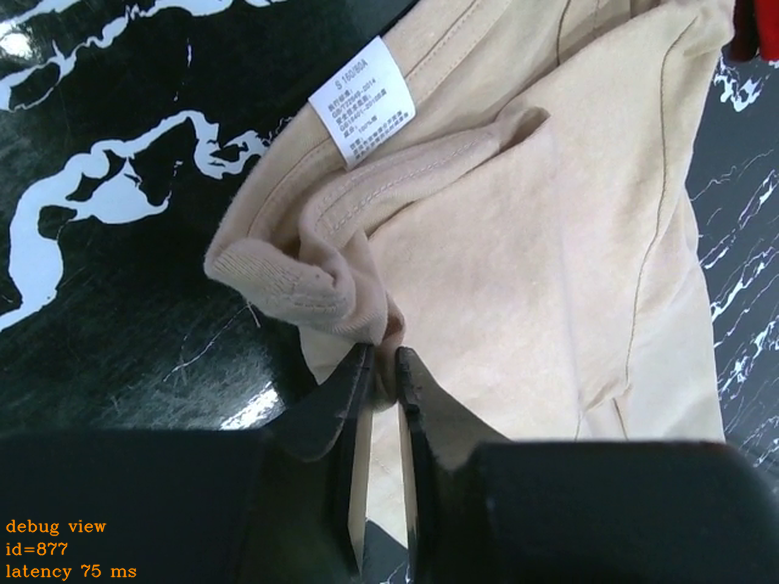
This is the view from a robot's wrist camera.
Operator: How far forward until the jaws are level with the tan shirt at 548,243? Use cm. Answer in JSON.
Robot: {"estimate_cm": 6.5}
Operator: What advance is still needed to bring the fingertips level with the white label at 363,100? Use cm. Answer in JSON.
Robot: {"estimate_cm": 6.1}
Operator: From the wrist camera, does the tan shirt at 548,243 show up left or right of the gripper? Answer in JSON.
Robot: {"estimate": "right"}
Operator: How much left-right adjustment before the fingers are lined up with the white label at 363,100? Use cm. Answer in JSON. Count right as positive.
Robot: {"right_cm": -0.7}
